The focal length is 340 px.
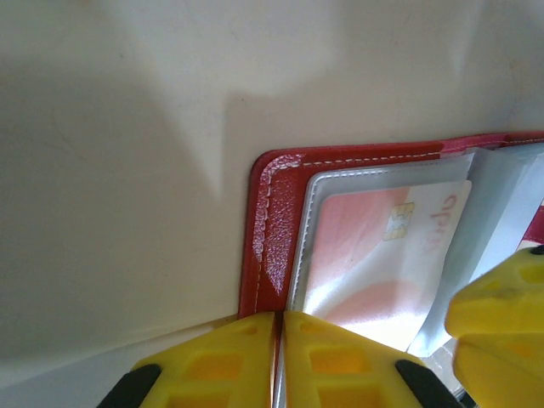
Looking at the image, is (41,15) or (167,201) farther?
(167,201)

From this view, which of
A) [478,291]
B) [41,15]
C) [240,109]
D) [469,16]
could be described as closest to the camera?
[41,15]

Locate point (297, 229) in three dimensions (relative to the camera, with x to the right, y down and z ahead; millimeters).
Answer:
(6, 6, 79)

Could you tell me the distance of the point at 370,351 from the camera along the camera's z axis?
0.07 meters

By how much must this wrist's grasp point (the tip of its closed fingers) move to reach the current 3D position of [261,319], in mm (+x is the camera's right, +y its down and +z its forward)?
(-4, -6, -10)

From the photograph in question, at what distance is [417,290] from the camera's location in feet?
0.41

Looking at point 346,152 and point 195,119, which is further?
point 346,152

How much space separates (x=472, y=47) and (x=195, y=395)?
10.7cm

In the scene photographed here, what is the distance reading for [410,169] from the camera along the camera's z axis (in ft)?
0.30

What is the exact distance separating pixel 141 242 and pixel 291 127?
38 millimetres

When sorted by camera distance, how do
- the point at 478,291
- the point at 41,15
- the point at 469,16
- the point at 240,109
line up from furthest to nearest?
the point at 478,291
the point at 469,16
the point at 240,109
the point at 41,15

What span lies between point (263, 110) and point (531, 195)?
0.12m

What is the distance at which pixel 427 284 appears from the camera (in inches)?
4.97

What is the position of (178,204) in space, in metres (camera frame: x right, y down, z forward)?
(-0.018, 0.000, 0.064)

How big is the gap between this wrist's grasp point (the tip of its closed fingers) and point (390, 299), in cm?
4.6

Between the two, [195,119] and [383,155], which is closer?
[195,119]

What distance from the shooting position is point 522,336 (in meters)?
0.08

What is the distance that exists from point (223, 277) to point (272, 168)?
29 millimetres

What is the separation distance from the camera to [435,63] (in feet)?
0.28

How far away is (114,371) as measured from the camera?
74mm

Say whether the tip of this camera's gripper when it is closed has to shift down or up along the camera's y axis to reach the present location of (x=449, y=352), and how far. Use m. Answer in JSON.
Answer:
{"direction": "down", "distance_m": 0.060}

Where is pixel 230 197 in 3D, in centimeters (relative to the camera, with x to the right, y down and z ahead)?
(-0.9, -0.1, 7.0)

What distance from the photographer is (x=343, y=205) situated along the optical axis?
0.270 ft

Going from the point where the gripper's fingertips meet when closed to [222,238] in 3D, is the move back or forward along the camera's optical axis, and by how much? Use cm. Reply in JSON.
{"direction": "back", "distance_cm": 2.0}

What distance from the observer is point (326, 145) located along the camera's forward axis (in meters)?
0.08

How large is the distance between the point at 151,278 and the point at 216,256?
0.01 meters

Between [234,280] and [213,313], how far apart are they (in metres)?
0.01
